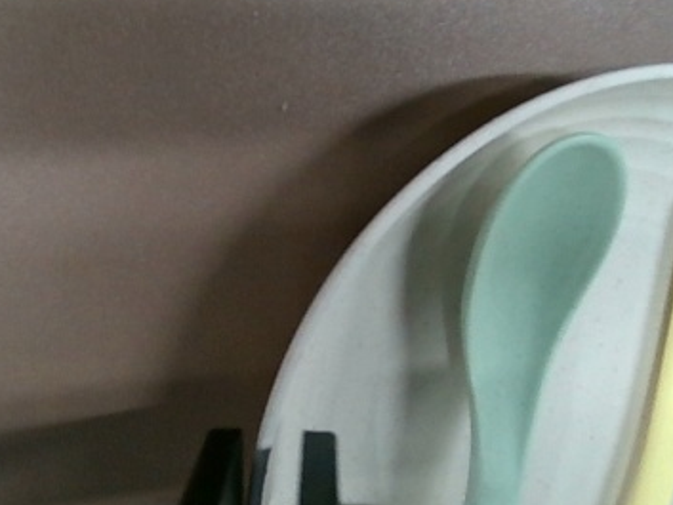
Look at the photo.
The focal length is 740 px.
Need to know if the spot at (12, 282) is further from the camera than the spot at (572, 458).
no
The spot at (344, 202): less than 28 centimetres from camera?
yes
Compute the depth of the spoon at (532, 303) in camera coordinates.
17.4 centimetres
distance from camera to the spot at (481, 328)?
16.9 centimetres
At what distance from the camera does the spot at (183, 222) appear?
16.0 centimetres
Check whether the distance from the camera to the spot at (231, 52) is below 29 centimetres.
yes
depth from camera for the spot at (538, 145)
17.1 centimetres
How far would I have to move to get from the spot at (481, 328) to the spot at (572, 458) in a straight line?
7.2 centimetres
